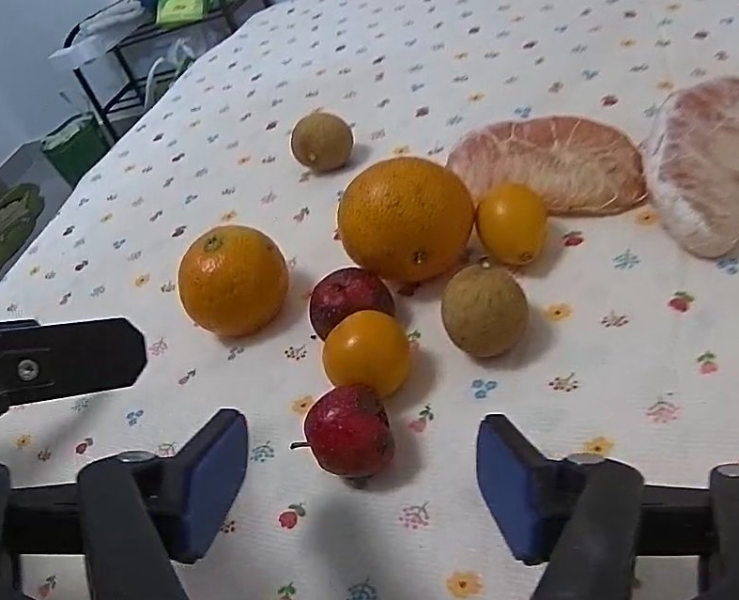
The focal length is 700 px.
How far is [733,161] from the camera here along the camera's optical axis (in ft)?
0.68

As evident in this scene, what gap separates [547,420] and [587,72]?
187 millimetres

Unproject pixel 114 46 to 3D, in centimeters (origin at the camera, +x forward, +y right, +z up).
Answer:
(184.8, -74.2, 72.8)

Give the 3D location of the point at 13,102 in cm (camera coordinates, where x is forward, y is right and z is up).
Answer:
(241.6, -139.2, 75.5)

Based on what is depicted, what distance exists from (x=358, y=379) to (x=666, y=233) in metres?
0.11

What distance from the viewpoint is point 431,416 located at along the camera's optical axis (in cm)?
19.3

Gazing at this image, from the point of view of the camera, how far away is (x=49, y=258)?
0.34 meters

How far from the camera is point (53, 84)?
230.1 centimetres

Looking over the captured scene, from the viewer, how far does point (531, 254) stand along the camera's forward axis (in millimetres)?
215

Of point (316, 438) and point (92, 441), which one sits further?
point (92, 441)

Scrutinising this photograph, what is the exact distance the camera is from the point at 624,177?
0.22m

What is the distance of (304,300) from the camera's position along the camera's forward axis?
249mm

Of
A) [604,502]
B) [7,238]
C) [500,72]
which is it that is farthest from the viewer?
[7,238]

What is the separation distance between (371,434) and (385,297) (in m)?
0.05

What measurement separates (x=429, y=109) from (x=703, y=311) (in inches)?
6.95

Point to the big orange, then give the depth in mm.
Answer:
(406, 217), 212 mm

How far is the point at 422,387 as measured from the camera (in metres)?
0.20

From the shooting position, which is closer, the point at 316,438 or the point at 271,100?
the point at 316,438
